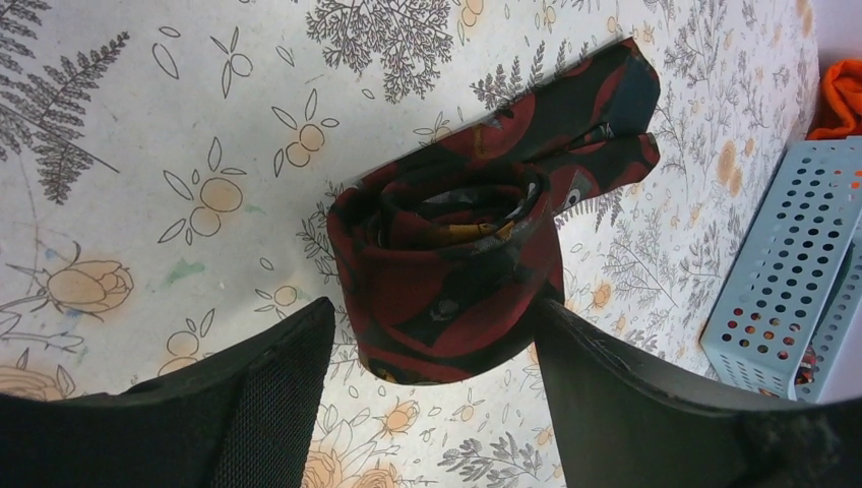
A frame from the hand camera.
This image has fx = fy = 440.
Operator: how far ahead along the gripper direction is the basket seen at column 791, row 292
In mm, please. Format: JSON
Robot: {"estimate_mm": 159}
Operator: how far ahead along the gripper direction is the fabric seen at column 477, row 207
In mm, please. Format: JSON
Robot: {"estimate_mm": 44}
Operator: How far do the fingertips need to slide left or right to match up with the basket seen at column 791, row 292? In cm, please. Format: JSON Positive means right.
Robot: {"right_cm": 34.9}
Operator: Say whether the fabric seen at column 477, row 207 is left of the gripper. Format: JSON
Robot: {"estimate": false}
